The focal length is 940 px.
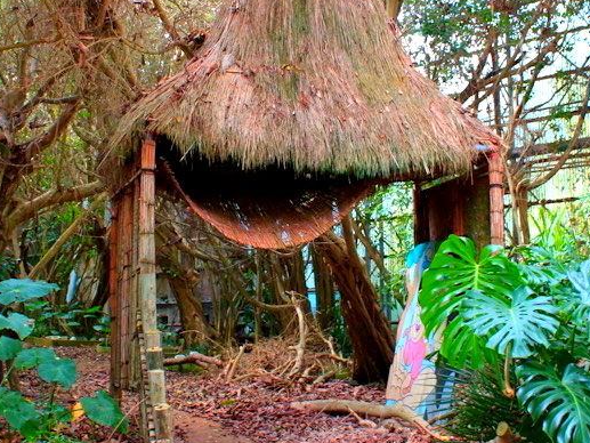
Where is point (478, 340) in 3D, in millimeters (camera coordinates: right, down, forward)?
(801, 519, 4098)

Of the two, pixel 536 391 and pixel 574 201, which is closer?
pixel 536 391

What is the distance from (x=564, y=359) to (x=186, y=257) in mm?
7192

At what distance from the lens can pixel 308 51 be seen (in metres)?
5.44

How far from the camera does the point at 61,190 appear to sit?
8.01 metres

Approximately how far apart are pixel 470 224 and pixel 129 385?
246 cm

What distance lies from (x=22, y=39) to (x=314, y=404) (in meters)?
3.42

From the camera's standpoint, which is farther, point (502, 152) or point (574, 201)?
point (574, 201)

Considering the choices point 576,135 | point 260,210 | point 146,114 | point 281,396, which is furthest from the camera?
point 576,135

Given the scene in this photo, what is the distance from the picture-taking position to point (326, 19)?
5574mm

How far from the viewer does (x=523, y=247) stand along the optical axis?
15.8 feet

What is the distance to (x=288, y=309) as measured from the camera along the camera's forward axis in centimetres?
949

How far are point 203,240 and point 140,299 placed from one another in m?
5.53

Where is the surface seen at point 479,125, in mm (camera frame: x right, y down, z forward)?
(1132, -591, 5721)

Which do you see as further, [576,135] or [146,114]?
[576,135]

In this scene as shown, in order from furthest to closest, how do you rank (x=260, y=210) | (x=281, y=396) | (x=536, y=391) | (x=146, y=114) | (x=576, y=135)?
(x=576, y=135) > (x=281, y=396) > (x=260, y=210) > (x=146, y=114) > (x=536, y=391)

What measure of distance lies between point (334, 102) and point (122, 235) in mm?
1481

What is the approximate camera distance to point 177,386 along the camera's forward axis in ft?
26.8

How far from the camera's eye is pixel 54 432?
14.3ft

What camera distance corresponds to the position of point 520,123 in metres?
9.34

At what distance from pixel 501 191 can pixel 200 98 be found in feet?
6.25

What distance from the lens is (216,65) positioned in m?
5.22

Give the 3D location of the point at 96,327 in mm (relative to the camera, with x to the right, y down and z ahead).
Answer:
(-2160, 1146, 10222)
